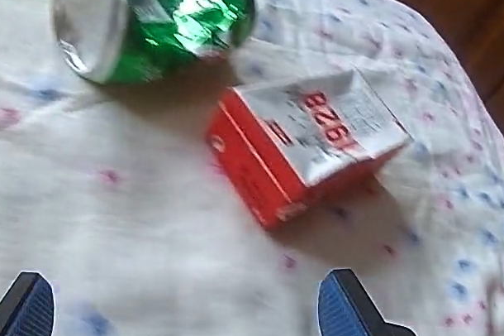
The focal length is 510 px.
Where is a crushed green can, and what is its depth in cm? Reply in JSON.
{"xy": [134, 16], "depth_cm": 18.2}
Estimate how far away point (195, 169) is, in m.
0.193
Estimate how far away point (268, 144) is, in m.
0.175
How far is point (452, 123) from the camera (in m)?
0.280
